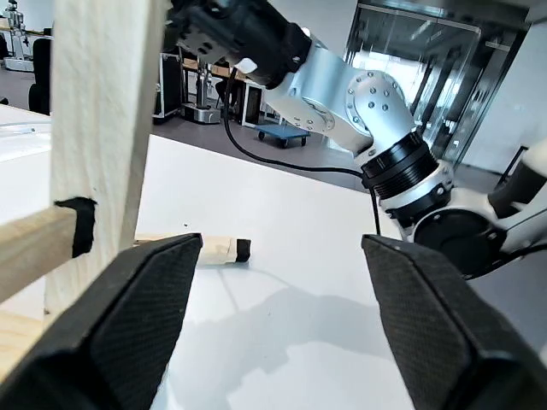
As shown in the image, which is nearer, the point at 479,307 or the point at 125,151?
the point at 479,307

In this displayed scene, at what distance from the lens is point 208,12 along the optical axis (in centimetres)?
17.3

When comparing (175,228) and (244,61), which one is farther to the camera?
(175,228)

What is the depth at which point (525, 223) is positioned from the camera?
213 mm

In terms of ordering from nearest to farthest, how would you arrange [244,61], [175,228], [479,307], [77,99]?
[479,307], [77,99], [244,61], [175,228]

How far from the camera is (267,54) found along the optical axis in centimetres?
19.2

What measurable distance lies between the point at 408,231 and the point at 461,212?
0.149ft

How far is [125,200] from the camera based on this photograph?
128 millimetres

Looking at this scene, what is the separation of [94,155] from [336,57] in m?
0.188

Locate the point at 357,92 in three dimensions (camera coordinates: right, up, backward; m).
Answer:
(0.064, 0.108, -0.213)

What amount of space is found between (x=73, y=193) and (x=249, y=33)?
0.154 meters

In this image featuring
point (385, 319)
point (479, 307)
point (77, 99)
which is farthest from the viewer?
point (77, 99)

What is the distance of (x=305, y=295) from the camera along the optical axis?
1.020 ft

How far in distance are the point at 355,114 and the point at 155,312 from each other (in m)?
0.213

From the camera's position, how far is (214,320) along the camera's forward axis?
0.836ft

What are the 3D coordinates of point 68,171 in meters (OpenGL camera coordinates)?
(-0.100, 0.025, -0.122)

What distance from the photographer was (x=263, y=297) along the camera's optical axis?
11.54 inches

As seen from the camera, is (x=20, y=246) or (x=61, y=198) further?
(x=61, y=198)

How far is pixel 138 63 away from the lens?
0.108 metres

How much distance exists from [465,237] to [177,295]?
0.799ft

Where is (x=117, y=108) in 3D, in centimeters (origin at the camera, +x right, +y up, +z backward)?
(-7.1, 5.0, -11.4)

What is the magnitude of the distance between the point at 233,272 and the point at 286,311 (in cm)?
8.1

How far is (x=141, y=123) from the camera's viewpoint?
4.76 inches
